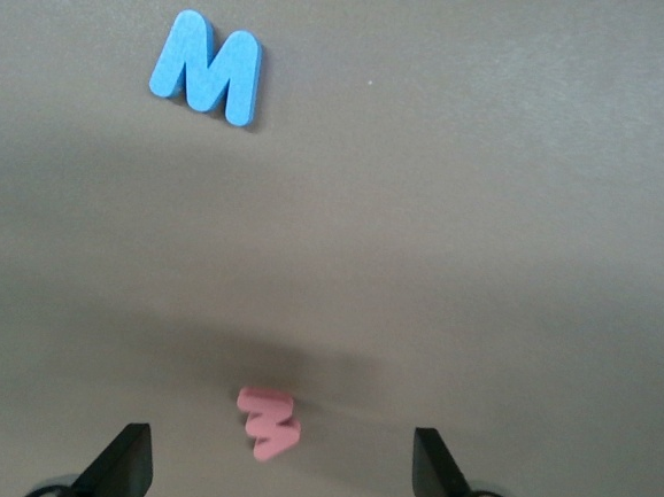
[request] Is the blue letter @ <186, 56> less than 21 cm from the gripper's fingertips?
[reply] yes
